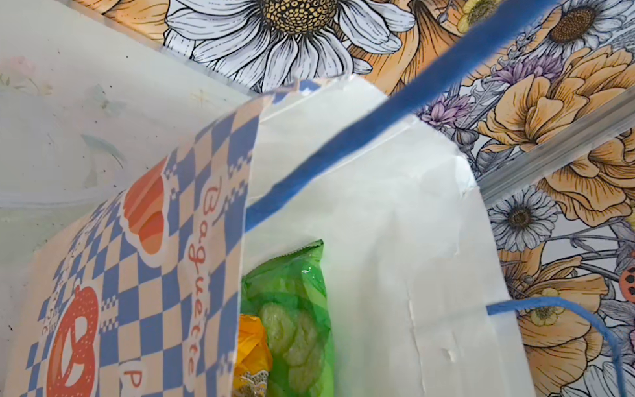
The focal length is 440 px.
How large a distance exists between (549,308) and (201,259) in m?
0.889

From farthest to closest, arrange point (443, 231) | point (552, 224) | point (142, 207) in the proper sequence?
point (552, 224) → point (443, 231) → point (142, 207)

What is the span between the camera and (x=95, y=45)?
51.4 centimetres

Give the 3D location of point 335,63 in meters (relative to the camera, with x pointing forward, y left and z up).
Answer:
(0.715, -0.017, 0.190)

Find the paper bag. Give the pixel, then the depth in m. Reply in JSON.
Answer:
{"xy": [132, 341], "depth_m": 0.122}

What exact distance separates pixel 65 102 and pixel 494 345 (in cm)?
44.7

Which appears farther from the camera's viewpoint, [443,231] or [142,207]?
[443,231]

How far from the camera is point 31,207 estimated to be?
0.355m

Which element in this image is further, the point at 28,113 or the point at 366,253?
the point at 28,113

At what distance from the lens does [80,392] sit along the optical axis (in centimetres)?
13.7

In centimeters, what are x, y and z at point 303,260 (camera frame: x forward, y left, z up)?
(33.1, 1.3, -4.4)

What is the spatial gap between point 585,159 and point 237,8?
0.670 metres

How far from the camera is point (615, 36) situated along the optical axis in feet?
2.580

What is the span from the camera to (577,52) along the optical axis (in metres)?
0.796

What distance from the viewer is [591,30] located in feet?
2.523

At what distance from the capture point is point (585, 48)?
0.793 meters

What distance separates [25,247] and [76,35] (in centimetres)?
28.4

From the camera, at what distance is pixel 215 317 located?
0.321 ft
